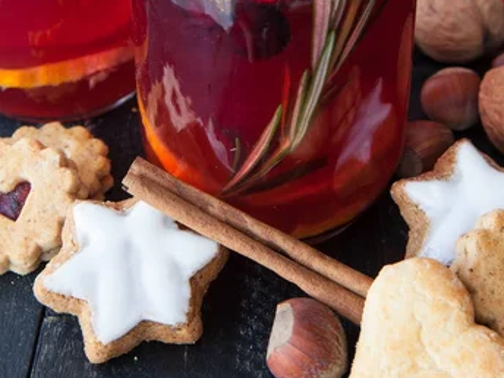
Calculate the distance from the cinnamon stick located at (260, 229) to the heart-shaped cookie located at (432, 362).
6.5 centimetres
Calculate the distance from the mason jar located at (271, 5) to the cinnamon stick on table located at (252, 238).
6.9 centimetres
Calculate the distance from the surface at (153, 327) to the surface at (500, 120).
12.4 centimetres
